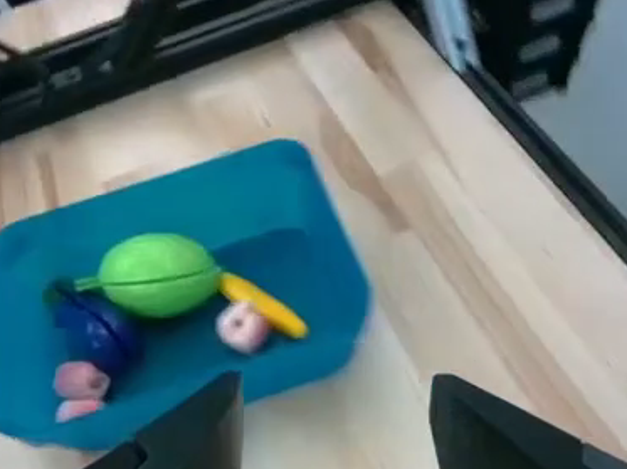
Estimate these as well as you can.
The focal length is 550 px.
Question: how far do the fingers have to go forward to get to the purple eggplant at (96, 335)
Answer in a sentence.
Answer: Only counting the approach direction, the purple eggplant at (96, 335) is forward of the fingertip plane by 19.0 centimetres.

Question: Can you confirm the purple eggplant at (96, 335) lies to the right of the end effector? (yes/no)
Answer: no

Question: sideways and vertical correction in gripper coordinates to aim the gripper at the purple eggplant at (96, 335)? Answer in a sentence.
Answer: Aligning the claw with the purple eggplant at (96, 335) in gripper coordinates takes 12.1 centimetres left and 7.0 centimetres down.

